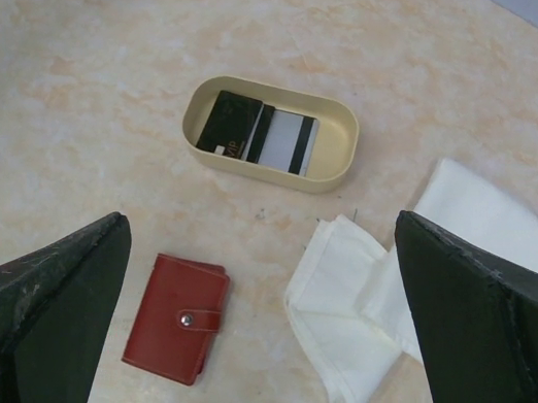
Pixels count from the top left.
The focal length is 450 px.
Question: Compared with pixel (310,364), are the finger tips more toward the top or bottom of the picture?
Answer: The finger tips are closer to the top edge than pixel (310,364).

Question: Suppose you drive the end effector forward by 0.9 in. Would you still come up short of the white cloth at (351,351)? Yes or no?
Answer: Yes.

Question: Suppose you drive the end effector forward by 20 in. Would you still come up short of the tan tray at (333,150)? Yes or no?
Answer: No.

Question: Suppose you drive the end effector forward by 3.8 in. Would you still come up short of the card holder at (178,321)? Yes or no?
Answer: No.

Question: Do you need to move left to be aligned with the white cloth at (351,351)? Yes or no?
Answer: No.

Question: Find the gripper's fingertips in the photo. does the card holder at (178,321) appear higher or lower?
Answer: The card holder at (178,321) is lower in the photo.

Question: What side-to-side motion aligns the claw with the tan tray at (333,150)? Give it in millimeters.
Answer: 72 mm to the right, more or less.

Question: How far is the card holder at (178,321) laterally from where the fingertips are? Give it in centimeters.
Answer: Probably 8.6 cm to the left.

